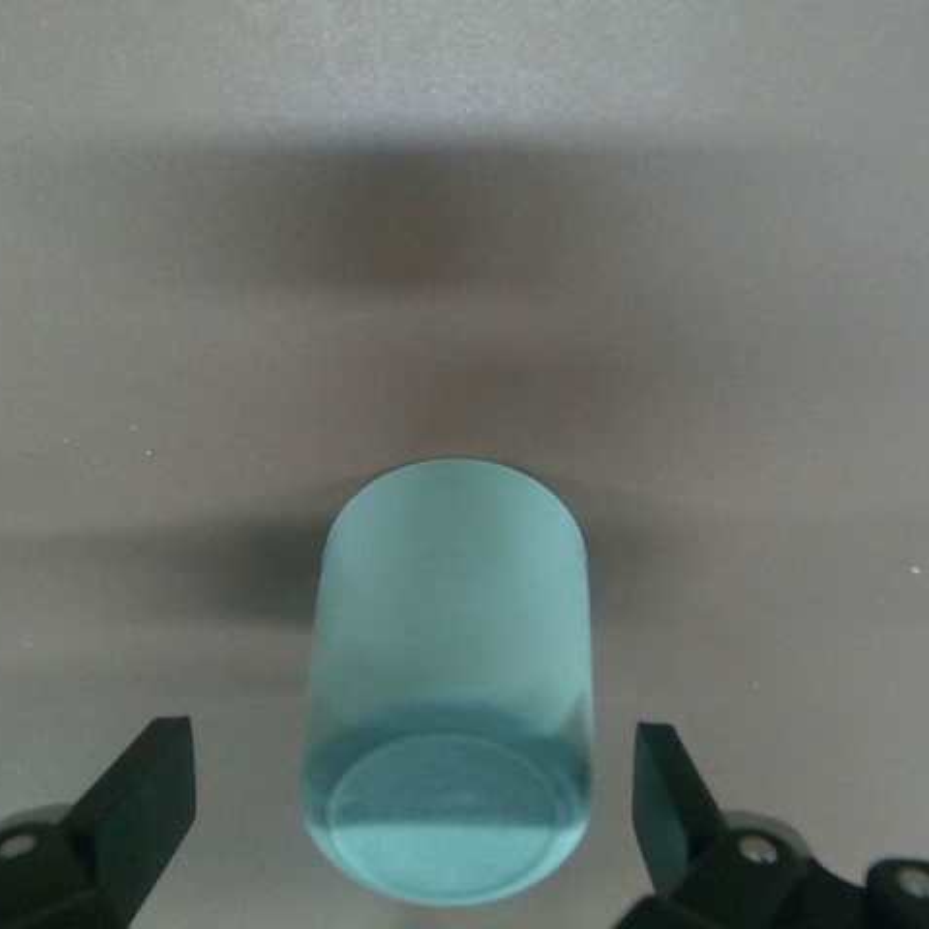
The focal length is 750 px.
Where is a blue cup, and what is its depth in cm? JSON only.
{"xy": [448, 759], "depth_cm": 13.4}
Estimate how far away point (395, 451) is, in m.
0.201
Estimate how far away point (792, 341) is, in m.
0.189
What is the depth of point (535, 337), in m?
0.188
